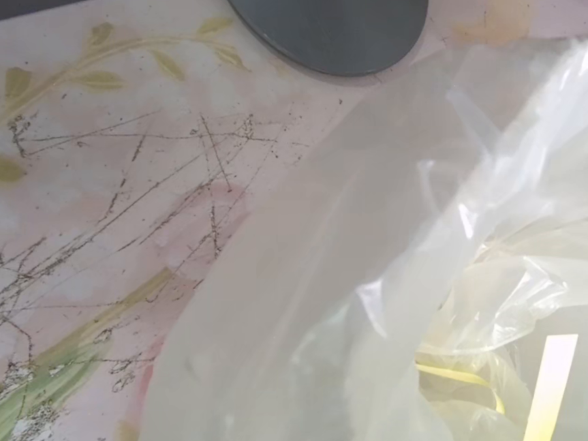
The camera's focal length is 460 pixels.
What's the depth to the surface at (x=41, y=247)? (in inches) Round it. Use a full sentence. The depth of the surface at (x=41, y=247) is 13 in.
Which of the surface at (x=155, y=48) or the surface at (x=549, y=24) is the shorter distance from the camera? Use a full sentence. Out of the surface at (x=155, y=48) and the surface at (x=549, y=24), closest to the camera is the surface at (x=155, y=48).
Of the surface at (x=9, y=118) and the surface at (x=586, y=352), which lies nearer to the camera? Use a full sentence. Of the surface at (x=9, y=118) and the surface at (x=586, y=352), the one in front from the camera's view is the surface at (x=586, y=352).
Find the distance between the surface at (x=107, y=407) and the surface at (x=155, y=48). (in inches) Round it. Use a full sentence. The segment joining the surface at (x=107, y=407) and the surface at (x=155, y=48) has a length of 9 in.
How much distance separates the camera from the surface at (x=58, y=434)? (in inches) Round it. Use a full sentence. Looking through the camera, the surface at (x=58, y=434) is about 13 in away.
So how far away from us is the surface at (x=107, y=407) in this picture? (in inches) Round it. Use a full sentence. Seen from the camera, the surface at (x=107, y=407) lies at a depth of 13 in.
